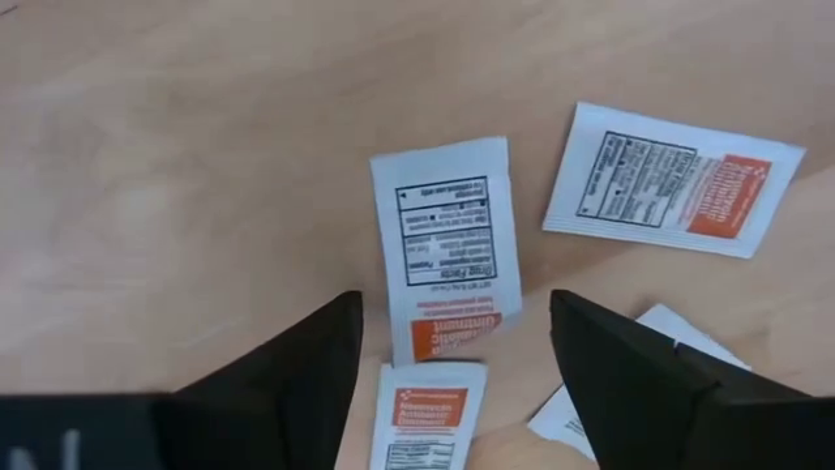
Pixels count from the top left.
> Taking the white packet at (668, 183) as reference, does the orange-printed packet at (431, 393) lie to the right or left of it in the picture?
left
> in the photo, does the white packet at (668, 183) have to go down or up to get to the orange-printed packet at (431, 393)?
down
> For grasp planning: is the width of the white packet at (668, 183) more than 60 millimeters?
no
